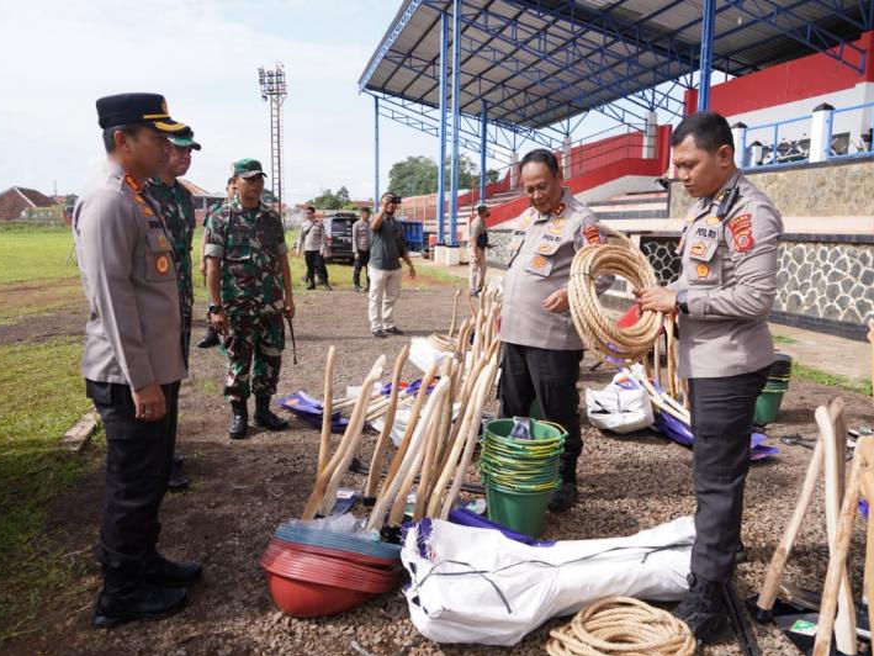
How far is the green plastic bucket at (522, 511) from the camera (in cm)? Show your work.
Edge pixels: (485, 496), (552, 496)
True span ≈ 33.0 cm
Span in pixels = 552 − 485 = 67 px
Focal length ≈ 610 px
Distance from the camera = focal length × true span / span in pixels = 610 × 33.0 / 67 = 300.4 cm
